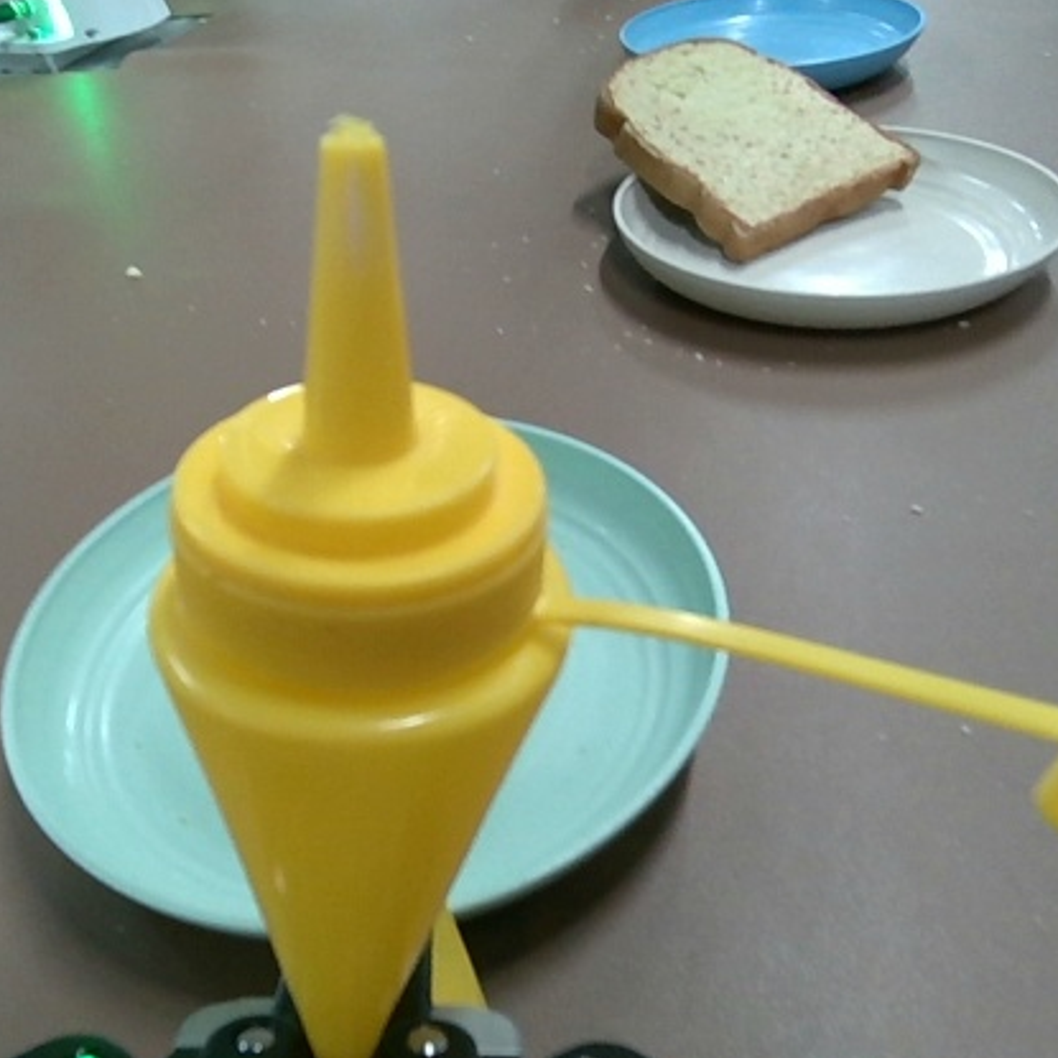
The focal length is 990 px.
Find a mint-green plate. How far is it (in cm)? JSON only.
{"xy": [100, 758], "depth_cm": 25.2}
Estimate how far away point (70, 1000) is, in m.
0.22
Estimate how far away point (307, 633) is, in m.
0.10
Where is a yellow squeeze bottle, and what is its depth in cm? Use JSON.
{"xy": [355, 651], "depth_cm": 9.5}
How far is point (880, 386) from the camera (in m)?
0.38
